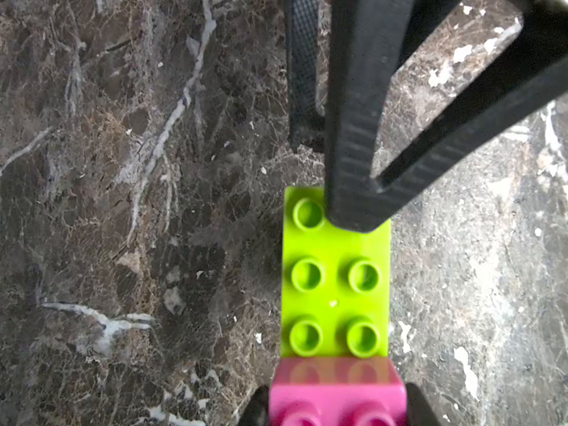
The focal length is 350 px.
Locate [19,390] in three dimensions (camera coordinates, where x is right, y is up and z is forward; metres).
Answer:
(-0.165, -0.105, 0.248)

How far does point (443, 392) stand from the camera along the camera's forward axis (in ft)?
0.703

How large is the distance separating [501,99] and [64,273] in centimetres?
26.4

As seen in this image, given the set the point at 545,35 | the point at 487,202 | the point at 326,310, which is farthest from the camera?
the point at 487,202

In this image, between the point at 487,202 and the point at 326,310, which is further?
the point at 487,202

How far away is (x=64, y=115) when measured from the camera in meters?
0.249

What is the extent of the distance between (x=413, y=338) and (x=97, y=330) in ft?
0.663

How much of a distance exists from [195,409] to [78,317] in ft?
0.305

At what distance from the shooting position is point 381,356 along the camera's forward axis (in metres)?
0.095

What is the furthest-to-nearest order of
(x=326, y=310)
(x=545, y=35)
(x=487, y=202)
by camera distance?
(x=487, y=202)
(x=326, y=310)
(x=545, y=35)

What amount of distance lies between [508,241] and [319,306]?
176 mm

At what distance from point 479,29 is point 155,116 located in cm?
22.3

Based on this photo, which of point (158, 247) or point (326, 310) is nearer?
point (326, 310)

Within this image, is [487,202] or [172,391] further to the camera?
[172,391]

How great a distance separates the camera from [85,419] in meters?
0.243

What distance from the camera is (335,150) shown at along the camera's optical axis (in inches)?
3.04

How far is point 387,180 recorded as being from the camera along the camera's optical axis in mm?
85

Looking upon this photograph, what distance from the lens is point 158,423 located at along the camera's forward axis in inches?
9.32

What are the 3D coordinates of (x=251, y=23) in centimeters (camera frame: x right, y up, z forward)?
(-2.0, 11.9, 23.5)

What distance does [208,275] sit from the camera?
0.770 feet

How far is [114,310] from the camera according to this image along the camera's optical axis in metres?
0.242

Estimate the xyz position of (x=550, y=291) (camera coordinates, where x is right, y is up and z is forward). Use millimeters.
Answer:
(174, -48, 207)

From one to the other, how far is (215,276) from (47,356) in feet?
0.381
